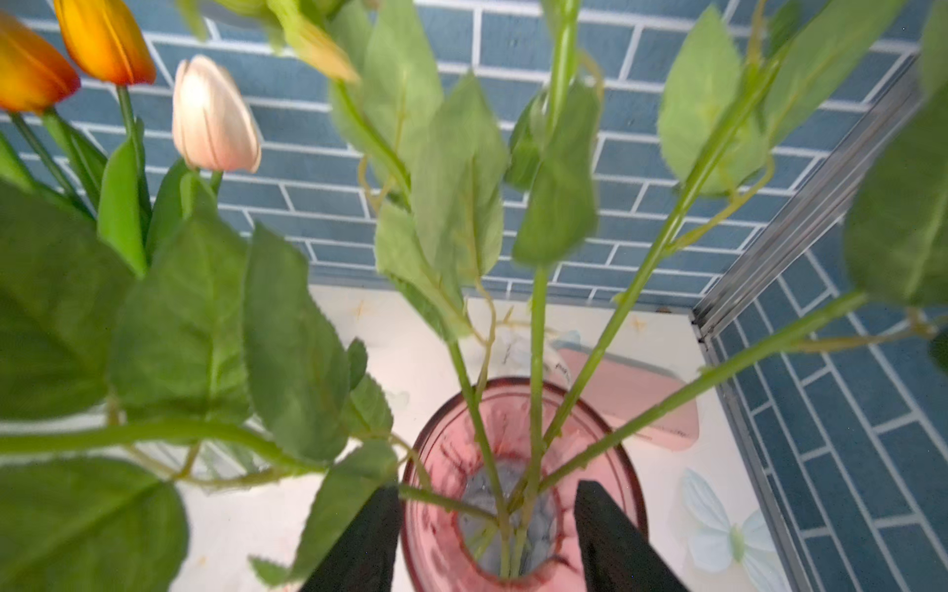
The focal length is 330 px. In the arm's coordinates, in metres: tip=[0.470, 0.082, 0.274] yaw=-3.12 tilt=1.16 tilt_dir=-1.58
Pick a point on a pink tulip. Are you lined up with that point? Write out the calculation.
Pink tulip: at (215, 126)
Spot straight below the gripper: (463, 569)
Gap right in the picture: about -0.129 m
Gap up in the picture: about 0.141 m
Picture right, in the arm's axes = (cos(yaw), sin(yaw)) = (cos(-3.12), sin(-3.12)) = (-1.000, -0.022)
Picture up, in the arm's axes = (-sin(yaw), cos(yaw)) = (0.022, -1.000)
Move = gap right * picture right + gap up * picture up = -0.129 * (-1.000, -0.022) + 0.141 * (0.022, -1.000) = (0.132, -0.138) m
Goal = tip + move = (0.470, 0.082) + (0.132, -0.138) = (0.602, -0.056) m
Length of the move = sqrt(0.132^2 + (-0.138)^2) = 0.191 m
Lined up (within 0.02 m)? 0.191 >= 0.02, so no
